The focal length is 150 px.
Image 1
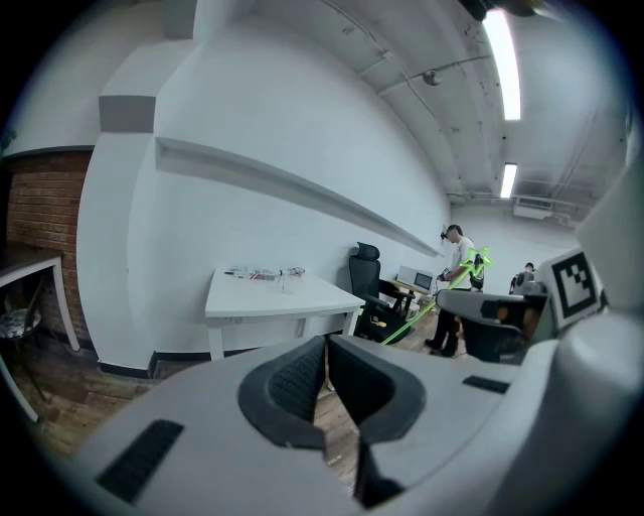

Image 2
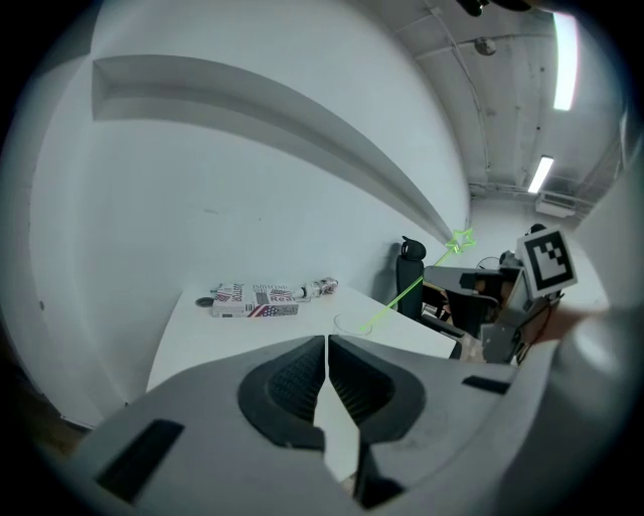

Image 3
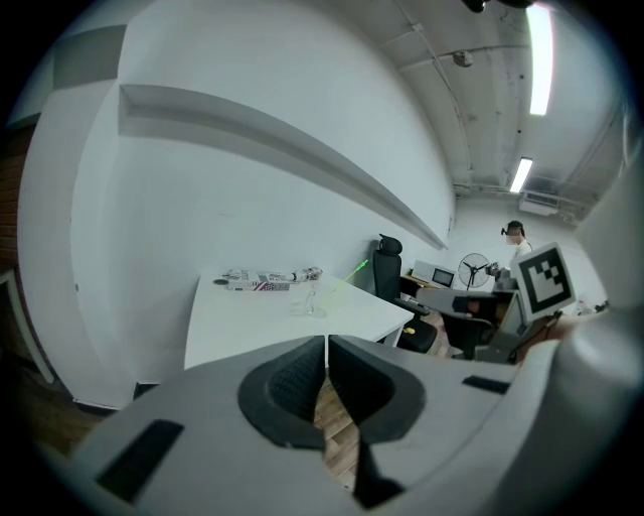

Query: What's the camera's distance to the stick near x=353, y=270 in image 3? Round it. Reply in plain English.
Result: The stick near x=353, y=270 in image 3 sits about 1.3 m away.
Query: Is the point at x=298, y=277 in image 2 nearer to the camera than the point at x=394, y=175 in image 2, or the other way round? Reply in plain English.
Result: the point at x=298, y=277 in image 2
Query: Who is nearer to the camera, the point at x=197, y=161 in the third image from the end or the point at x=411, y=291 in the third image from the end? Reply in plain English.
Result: Pretty sure it's the point at x=197, y=161 in the third image from the end.
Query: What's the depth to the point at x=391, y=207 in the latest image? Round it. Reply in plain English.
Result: Roughly 1.5 m.
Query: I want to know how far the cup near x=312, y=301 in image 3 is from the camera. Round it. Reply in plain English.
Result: Roughly 0.6 m.
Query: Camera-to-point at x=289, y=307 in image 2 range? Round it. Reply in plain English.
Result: 0.5 m, roughly.
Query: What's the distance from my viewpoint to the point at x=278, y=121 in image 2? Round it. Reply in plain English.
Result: Estimated at 0.5 m.
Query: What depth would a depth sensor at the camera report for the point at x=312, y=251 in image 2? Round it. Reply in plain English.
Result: I'd say 0.7 m.
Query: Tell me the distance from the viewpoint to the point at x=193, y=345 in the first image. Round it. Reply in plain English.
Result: 0.8 m, roughly.
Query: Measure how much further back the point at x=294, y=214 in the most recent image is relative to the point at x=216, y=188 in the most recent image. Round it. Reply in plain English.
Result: by 0.3 m
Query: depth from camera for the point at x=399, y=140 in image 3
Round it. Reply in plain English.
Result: The camera is 1.1 m from the point at x=399, y=140 in image 3.
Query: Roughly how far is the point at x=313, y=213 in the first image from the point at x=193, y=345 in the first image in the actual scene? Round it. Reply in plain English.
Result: Looks like 1.4 m.
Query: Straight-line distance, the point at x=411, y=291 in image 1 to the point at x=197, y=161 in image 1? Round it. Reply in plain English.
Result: Estimated: 2.9 m.
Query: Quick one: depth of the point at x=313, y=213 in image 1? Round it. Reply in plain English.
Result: Maybe 1.3 m.
